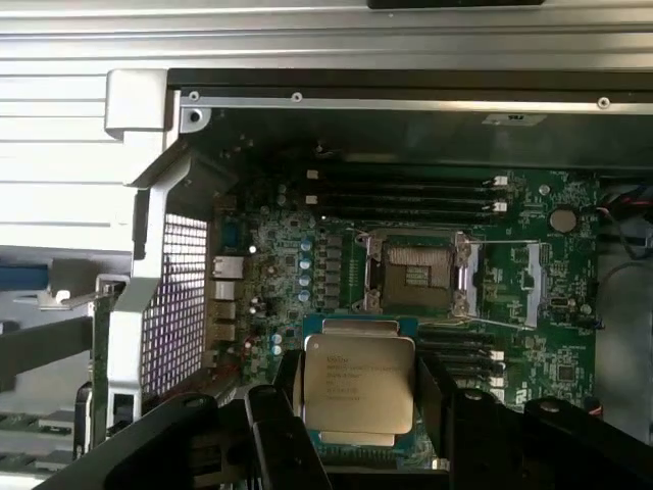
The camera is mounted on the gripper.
Input: Say whether point (346, 309) sits closer to the lens than the cpu at (359, 383) does. (Y/N)
Output: N
Input: Find the distance between point (503, 154) and the camera.
Output: About 29.3 cm
Input: Which sits further from the lens, point (519, 102) or point (39, 253)?
Output: Point (39, 253)
Input: Give me the depth of point (506, 44).
Output: About 34.8 cm
Input: Estimate the true distance between the cpu at (359, 383) and point (98, 138).
Output: About 36.6 cm
Input: Please report the distance between the lens and point (98, 138).
Output: About 37.8 cm
Input: Work out how far point (156, 427) is from the camera's viewpoint.
Output: About 8.5 cm
